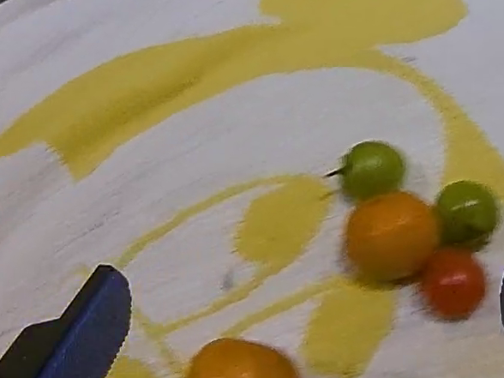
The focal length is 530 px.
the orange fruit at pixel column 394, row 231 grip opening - 4 cm
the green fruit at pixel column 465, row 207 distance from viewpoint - 21 cm
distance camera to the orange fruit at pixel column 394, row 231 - 20 cm
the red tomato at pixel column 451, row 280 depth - 19 cm
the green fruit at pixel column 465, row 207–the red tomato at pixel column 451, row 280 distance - 3 cm
